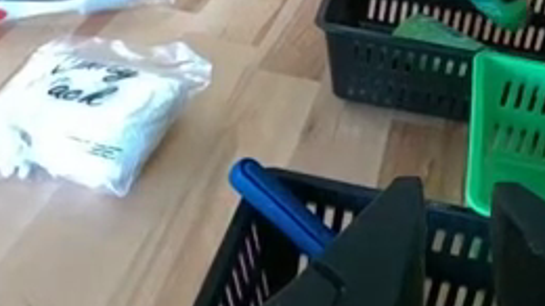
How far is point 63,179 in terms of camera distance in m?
0.323

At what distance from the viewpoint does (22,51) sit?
1.299 feet

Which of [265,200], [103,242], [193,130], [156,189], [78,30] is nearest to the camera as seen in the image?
[265,200]

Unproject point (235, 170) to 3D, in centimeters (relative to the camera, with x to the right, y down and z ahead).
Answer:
(-1.2, 0.6, 23.7)

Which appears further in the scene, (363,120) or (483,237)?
(363,120)

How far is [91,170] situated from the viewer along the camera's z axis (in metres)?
0.306

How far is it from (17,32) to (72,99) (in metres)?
0.107

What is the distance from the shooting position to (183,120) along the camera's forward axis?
0.358 meters

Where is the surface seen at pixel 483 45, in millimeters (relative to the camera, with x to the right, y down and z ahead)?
(135, -69, 420)

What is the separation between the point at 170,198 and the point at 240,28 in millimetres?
149

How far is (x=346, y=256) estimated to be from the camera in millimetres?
79

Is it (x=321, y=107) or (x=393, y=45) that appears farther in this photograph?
(x=321, y=107)

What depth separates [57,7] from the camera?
0.418 metres

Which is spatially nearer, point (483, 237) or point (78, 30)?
point (483, 237)

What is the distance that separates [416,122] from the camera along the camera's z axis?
362 millimetres

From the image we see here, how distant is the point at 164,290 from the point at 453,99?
17.4 cm

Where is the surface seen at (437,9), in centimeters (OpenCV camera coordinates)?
(10.4, -9.1, 41.8)

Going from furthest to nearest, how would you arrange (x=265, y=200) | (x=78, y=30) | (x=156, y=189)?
(x=78, y=30), (x=156, y=189), (x=265, y=200)

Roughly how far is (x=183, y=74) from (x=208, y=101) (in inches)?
0.89

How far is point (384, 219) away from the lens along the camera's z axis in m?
0.089

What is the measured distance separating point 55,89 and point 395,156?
0.534ft

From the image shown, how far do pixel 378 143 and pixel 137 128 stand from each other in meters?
0.118

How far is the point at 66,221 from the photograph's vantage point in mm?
306
